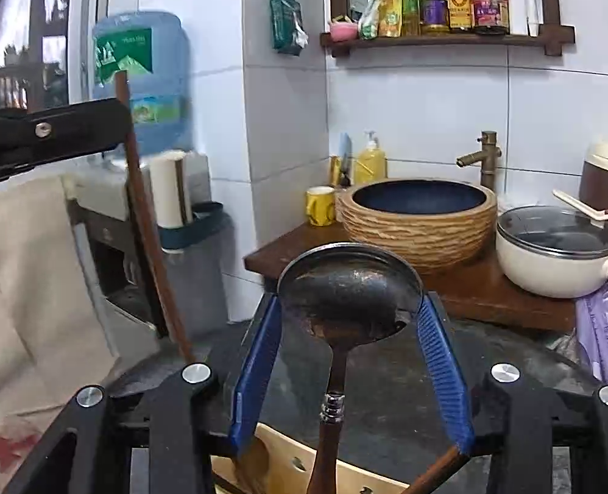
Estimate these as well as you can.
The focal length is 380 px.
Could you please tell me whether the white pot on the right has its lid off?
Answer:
No, the white pot has its lid on.
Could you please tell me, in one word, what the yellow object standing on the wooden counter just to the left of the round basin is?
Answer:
Mug
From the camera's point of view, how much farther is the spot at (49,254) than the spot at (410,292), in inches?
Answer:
32.6
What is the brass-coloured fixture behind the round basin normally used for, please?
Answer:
It is normally used for running water into the basin.
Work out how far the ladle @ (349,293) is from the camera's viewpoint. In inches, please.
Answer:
5.1
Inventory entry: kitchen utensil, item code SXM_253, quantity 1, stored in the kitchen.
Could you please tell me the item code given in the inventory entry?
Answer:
The item code is SXM_253.
